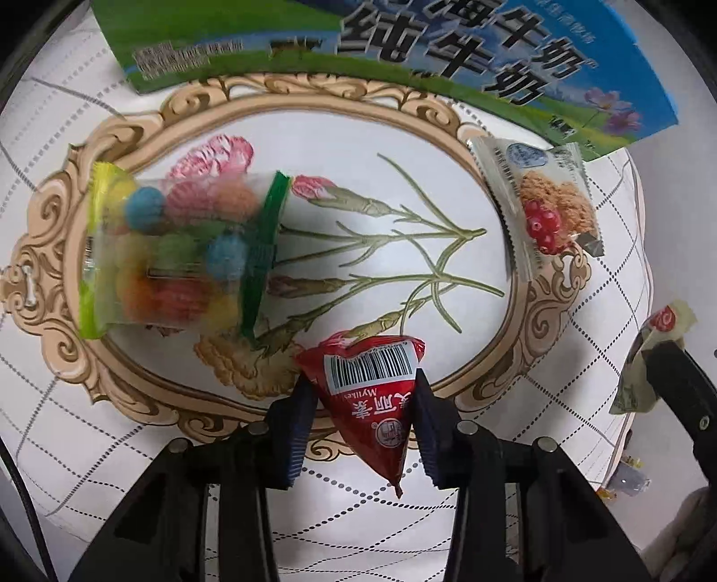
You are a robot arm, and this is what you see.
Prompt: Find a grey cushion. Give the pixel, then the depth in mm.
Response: This image doesn't seem to have a grey cushion in it.

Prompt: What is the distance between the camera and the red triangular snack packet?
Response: In this image, the depth of the red triangular snack packet is roughly 96 millimetres.

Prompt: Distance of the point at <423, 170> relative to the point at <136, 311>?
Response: distance from the point at <136, 311> to the point at <423, 170> is roughly 139 millimetres

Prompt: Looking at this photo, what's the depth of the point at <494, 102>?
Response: Looking through the camera, the point at <494, 102> is about 115 millimetres away.

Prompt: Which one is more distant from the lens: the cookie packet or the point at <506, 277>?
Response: Between the point at <506, 277> and the cookie packet, the one that lies farther from the camera is the point at <506, 277>.

